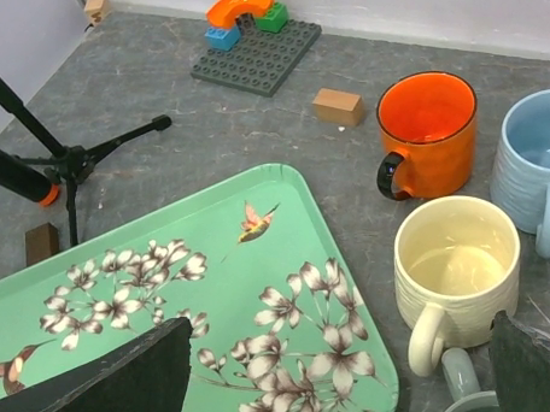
is the green tray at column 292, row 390 more right than the gripper fingers
A: No
B: Yes
A
Robot, is the cream mug at column 455, row 242 under 30 inches from your finger tips?
A: No
B: Yes
B
Along the gripper's pointing direction, how far is the fingertip plane from the green tray?
A: 2.1 inches
B: 3.1 inches
C: 6.6 inches
D: 4.5 inches
D
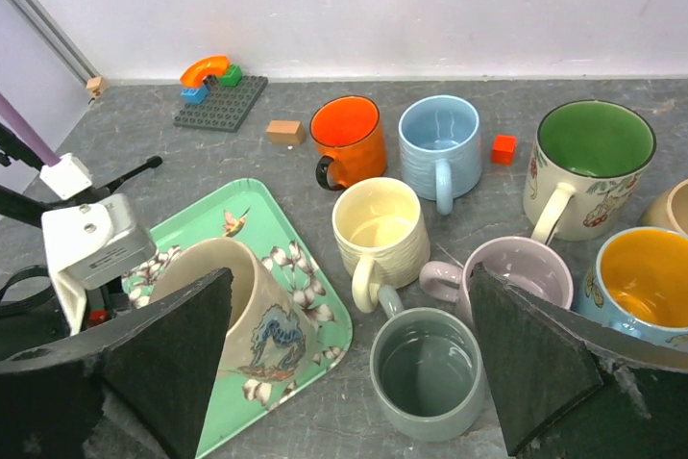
is the cream mug at column 378, row 220 more right than the gripper fingers
A: Yes
B: No
A
Robot, is the tray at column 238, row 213 under 30 inches from your finger tips?
A: Yes
B: No
A
Along the gripper's pointing direction, how far is the fingertip plane from the lilac mug at column 513, row 256?
A: 5.7 inches
B: 3.6 inches
C: 2.2 inches
A
